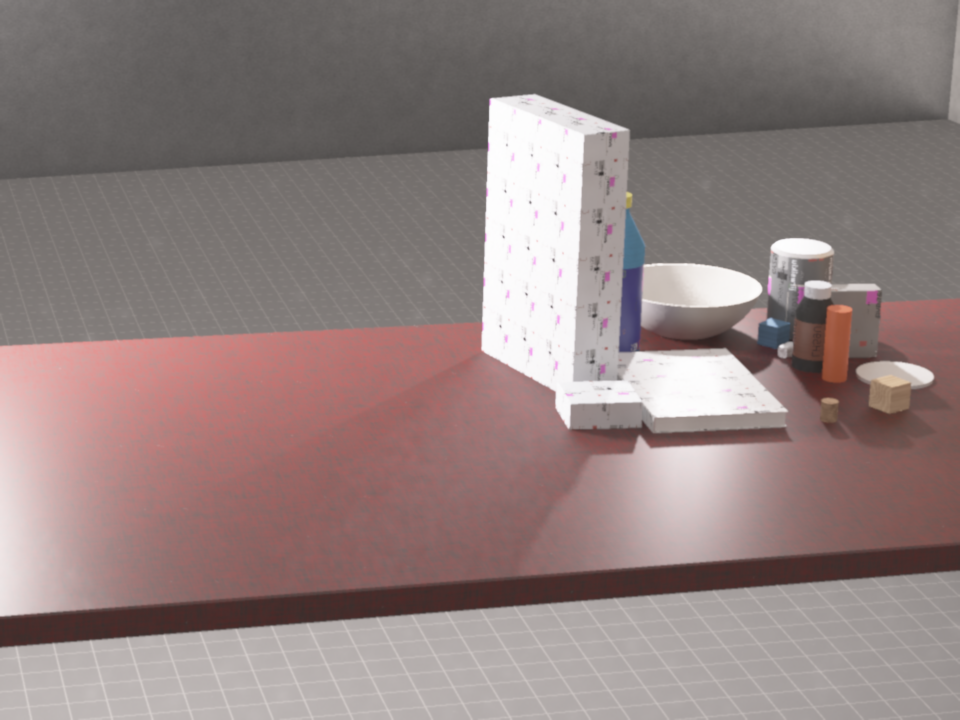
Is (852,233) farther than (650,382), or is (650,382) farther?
(852,233)

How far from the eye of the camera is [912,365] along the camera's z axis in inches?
113.29

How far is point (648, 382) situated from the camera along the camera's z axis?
2.746 meters

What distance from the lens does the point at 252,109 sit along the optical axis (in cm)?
632.4

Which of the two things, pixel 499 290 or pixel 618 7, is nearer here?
pixel 499 290

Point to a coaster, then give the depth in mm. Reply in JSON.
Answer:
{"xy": [896, 370], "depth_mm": 2858}

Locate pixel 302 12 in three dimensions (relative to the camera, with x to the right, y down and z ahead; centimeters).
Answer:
(-44.9, -87.9, 629.5)

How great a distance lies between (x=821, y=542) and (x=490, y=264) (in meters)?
0.640

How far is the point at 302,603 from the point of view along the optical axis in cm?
221.7

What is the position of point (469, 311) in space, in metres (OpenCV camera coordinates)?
(-0.022, -0.102, 5.209)

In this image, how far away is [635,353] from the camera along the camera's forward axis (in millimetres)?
2843

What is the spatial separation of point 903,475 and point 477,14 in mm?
4087

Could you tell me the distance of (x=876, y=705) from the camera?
137.40 inches

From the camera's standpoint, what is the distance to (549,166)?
270.9cm

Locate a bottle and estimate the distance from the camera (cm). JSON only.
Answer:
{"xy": [811, 327], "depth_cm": 283.7}

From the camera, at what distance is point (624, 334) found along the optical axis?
9.324ft

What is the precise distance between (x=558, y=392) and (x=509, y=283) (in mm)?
181

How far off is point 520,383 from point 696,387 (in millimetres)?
199
